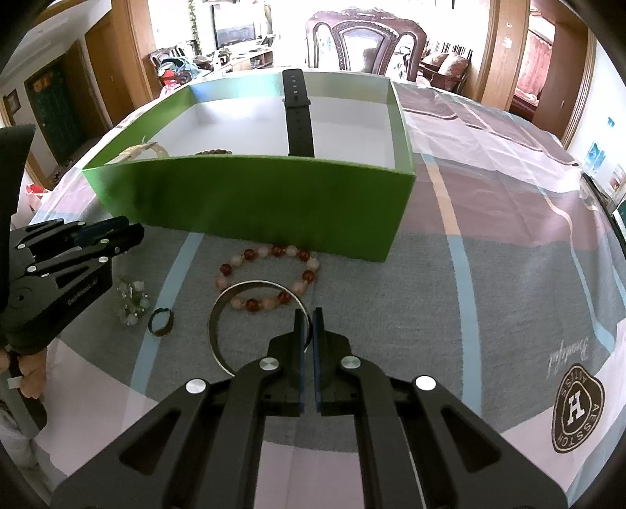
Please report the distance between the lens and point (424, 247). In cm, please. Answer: It's about 17.2 centimetres away.
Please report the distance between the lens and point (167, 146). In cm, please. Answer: It's about 25.9 centimetres away.
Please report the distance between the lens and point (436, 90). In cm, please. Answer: It's about 43.6 centimetres away.
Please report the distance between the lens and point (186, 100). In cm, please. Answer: It's about 26.1 centimetres away.
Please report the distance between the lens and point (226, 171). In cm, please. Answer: It's about 12.2 centimetres away.
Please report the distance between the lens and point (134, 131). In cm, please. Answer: It's about 19.6 centimetres away.
